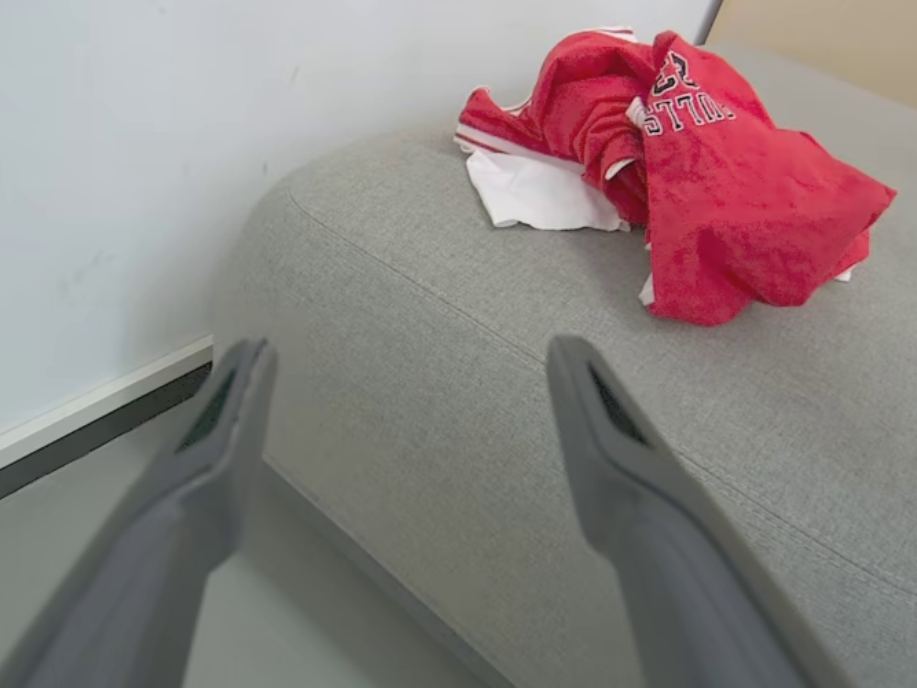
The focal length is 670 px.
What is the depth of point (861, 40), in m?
1.306
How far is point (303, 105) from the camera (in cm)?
67.1
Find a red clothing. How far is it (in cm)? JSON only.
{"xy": [756, 208], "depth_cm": 36.8}
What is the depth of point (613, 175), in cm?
45.4
